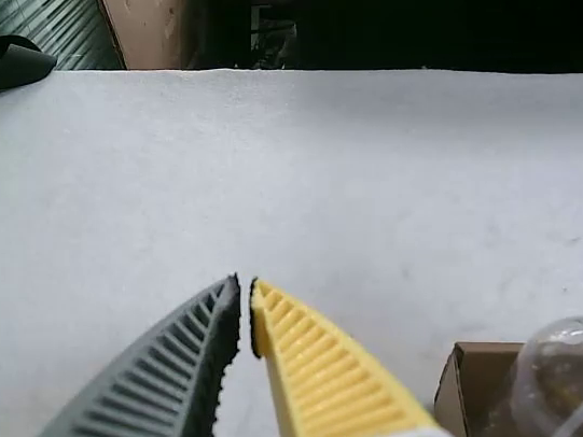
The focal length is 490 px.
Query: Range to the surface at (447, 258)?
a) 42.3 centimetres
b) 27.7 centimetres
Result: b
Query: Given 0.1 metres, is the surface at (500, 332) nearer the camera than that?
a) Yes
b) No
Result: b
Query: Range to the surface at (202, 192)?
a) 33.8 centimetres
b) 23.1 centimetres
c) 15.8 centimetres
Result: a
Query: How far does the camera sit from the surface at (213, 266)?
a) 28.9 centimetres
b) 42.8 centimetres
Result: a
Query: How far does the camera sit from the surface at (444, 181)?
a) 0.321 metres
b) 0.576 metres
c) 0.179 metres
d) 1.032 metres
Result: a
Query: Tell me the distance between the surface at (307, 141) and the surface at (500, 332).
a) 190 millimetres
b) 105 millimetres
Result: a
